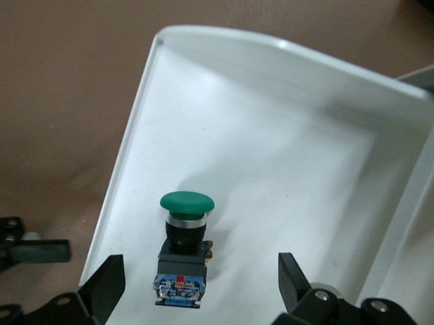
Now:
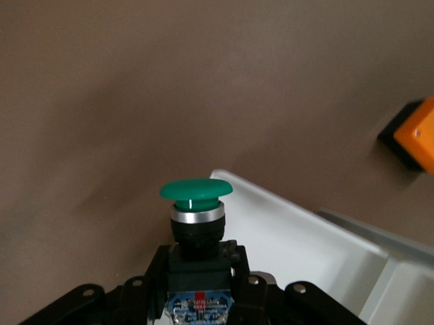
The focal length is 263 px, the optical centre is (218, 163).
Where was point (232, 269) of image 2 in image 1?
on the gripper
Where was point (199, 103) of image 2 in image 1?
out of view
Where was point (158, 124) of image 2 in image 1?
[101, 23]
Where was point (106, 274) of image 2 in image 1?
[71, 222]
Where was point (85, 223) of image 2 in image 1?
[35, 163]
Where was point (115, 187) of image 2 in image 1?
[62, 113]
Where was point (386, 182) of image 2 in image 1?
[423, 57]
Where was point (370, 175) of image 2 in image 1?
[398, 50]
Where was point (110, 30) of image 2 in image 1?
out of view
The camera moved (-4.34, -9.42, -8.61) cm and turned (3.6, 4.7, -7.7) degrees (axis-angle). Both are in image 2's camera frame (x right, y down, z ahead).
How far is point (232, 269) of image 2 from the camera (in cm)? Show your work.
Match in image 1: it moves with the camera, so can't triangulate
Depth by eye ≈ 13.4 cm
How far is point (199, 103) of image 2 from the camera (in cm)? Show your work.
Match in image 1: out of view, so can't triangulate
Depth by eye ≈ 36.0 cm
